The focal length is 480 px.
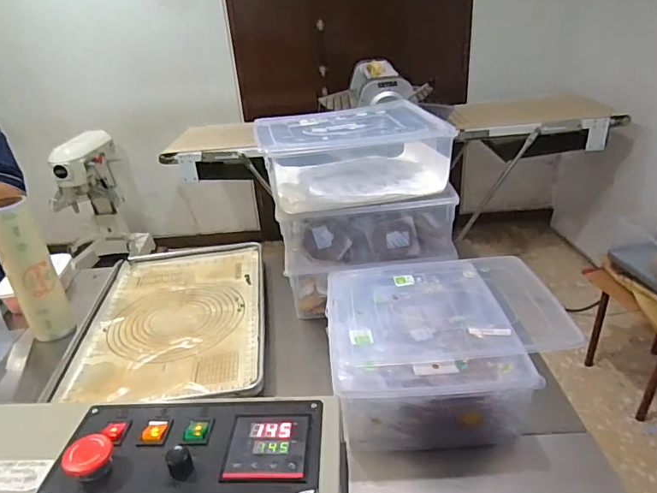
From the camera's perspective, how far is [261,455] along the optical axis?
0.39 meters

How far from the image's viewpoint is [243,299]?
3.580 ft

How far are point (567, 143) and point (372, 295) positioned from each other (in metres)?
1.68

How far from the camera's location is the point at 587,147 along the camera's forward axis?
2081 millimetres

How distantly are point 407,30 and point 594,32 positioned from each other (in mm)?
857

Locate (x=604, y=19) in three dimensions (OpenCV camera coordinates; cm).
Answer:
(110.7, -90.8, 204.0)

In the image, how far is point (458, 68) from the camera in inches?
103.58

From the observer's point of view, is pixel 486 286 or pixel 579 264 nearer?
pixel 486 286

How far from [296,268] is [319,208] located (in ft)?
0.49

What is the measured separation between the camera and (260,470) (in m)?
0.38

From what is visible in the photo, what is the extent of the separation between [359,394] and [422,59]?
2.33 metres

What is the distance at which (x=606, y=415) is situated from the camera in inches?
66.20

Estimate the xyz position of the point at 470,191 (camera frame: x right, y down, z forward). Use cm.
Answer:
(80.4, -30.5, 278.6)

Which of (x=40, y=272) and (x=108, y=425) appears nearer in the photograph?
(x=108, y=425)

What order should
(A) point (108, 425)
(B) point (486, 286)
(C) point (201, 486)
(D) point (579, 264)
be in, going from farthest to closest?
(D) point (579, 264)
(B) point (486, 286)
(A) point (108, 425)
(C) point (201, 486)

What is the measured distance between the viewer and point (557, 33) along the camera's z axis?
224.9 cm

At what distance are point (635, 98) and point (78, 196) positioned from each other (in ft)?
8.53

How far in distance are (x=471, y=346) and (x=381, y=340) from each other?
0.444 ft

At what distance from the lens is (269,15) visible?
2541 mm

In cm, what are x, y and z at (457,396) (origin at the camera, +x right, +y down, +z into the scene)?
(17.7, 21.0, 66.1)

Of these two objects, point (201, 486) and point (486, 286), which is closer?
point (201, 486)

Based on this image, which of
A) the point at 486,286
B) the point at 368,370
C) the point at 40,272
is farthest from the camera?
the point at 40,272

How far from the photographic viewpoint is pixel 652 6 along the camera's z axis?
1.85 meters
